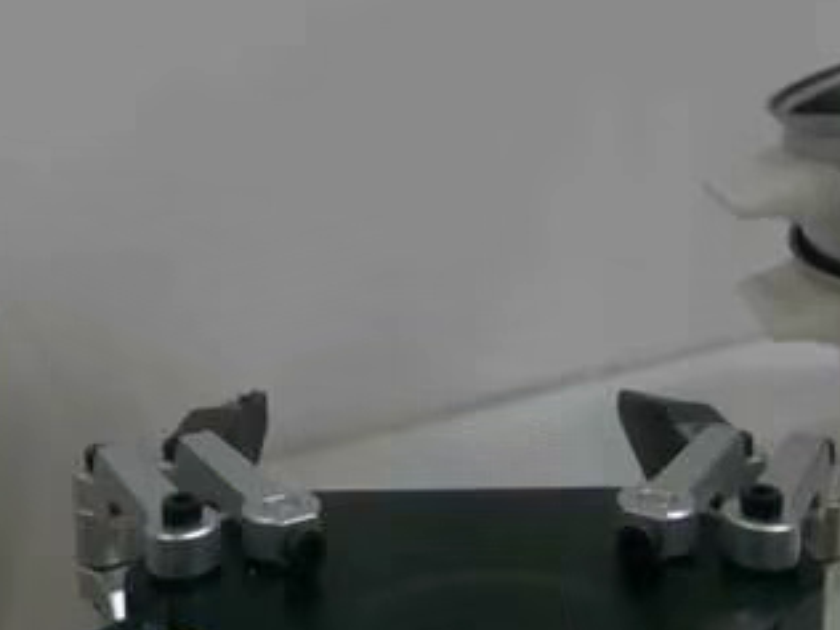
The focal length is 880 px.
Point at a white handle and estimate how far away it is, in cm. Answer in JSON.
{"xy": [777, 184], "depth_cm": 38.0}
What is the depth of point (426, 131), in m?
0.705
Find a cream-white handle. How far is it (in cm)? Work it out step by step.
Location: (801, 312)
Endpoints: (785, 339), (823, 284)
Size in pixels = √((823 - 785)² + (339 - 284)²) = 67 px
Real size ≈ 3.0 cm
Depth = focal length · real size / size in pixels = 880 · 3.0 / 67 = 39.4 cm
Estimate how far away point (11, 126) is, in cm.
72.4
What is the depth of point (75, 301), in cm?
74.6
